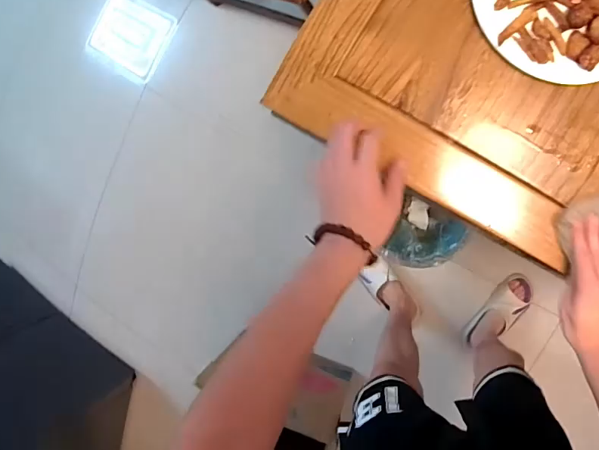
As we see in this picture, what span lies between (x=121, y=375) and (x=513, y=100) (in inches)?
68.43

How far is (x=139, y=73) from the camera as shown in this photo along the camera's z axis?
3585mm

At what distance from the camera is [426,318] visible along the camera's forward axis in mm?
1398

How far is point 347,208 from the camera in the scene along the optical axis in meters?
0.499

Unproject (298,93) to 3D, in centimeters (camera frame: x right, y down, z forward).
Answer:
(-0.7, -16.7, 58.8)

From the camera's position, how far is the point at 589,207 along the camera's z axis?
498 mm

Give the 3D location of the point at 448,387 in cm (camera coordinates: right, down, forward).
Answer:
(48.5, 56.7, 147.6)

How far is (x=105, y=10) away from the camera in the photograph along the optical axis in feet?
13.214

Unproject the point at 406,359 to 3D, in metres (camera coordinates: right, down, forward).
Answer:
(0.243, 0.322, 1.056)

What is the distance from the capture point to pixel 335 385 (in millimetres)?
1243

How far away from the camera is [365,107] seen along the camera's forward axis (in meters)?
0.566

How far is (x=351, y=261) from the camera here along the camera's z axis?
0.461m

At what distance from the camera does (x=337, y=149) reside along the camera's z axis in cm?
53.6
